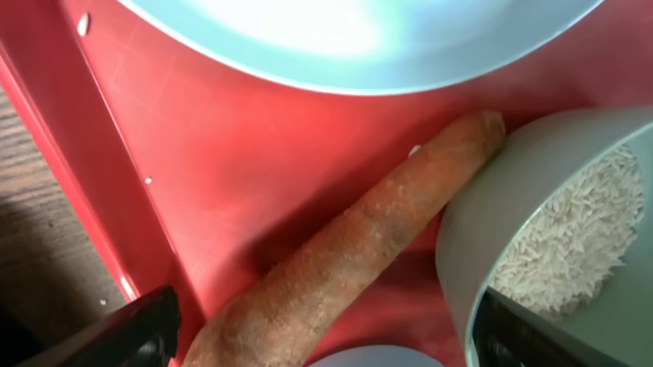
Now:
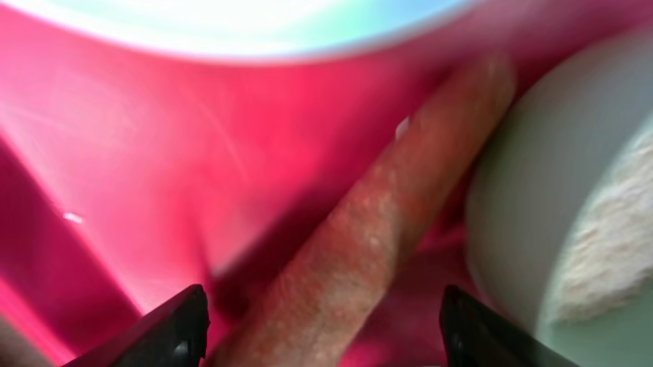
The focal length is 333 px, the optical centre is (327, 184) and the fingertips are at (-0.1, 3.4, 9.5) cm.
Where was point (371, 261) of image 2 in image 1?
[373, 250]
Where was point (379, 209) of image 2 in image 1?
[386, 213]
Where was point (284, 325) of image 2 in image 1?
[299, 286]
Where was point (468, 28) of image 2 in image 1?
[473, 87]
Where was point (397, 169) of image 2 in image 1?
[404, 185]
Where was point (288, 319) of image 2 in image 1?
[303, 282]
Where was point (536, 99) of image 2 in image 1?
[517, 139]
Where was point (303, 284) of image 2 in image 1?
[319, 259]
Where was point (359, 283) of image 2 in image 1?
[361, 265]
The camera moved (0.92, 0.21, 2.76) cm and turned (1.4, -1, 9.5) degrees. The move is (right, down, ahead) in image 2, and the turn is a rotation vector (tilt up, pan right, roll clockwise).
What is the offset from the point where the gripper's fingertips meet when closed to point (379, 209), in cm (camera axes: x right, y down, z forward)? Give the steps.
Match in image 1: (386, 213)
Lens distortion: small, but the point shifts too little to triangulate reliably
Depth ≈ 8.2 cm
Right of the camera = (x − centre x) × depth / focal length = (379 − 327) × 8.2 / 333 = 1.3 cm
Down from the camera = (y − centre y) × depth / focal length = (209 − 184) × 8.2 / 333 = 0.6 cm
From the fingertips = (right, down, depth) − fingertips = (1.3, 0.6, 8.2) − (-0.1, 3.4, 9.5) = (1.4, -2.8, -1.3) cm
Would the fingertips close on that exact spot? no
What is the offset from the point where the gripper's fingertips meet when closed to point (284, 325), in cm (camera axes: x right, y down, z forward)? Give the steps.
Match in image 1: (299, 286)
Lens distortion: small
Without the rotation = (299, 286) rotated by (-1.4, 1, -9.5) degrees = (323, 298)
Shift in x = 323 − 284 = 39 px
Pixels from centre = 323 − 327 = -4 px
Depth = (focal length × move right − pixels from centre × move ahead) / shift = (333 × 0.92 − (-4) × 2.76) / 39 = (306.36 − (-11.04)) / 39 = 317.4 / 39 = 8.1 cm
Right of the camera = (x − centre x) × depth / focal length = (284 − 327) × 8.1 / 333 = -1.0 cm
Down from the camera = (y − centre y) × depth / focal length = (325 − 184) × 8.1 / 333 = 3.4 cm
From the fingertips = (right, down, depth) − fingertips = (-1.0, 3.4, 8.1) − (-0.1, 3.4, 9.5) = (-0.9, 0.0, -1.4) cm
Would the fingertips close on that exact spot? yes
